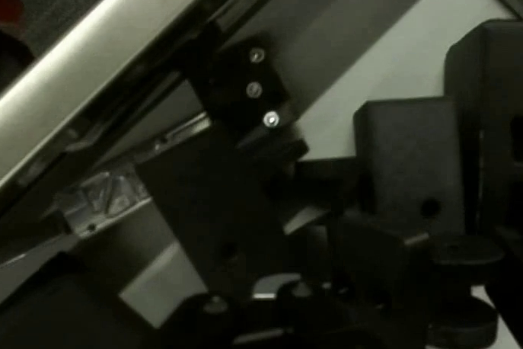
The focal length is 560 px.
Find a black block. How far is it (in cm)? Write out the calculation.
Position in the image: (406, 132)
Edge pixels: (363, 172), (459, 163)
Span in pixels = √((459 - 363)² + (172 - 163)²) = 96 px
Actual span ≈ 3.2 cm
Distance from the camera = focal length · actual span / span in pixels = 560 · 3.2 / 96 = 18.7 cm
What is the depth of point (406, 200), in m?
0.186
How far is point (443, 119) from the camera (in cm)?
18.5
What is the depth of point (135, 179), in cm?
20.5
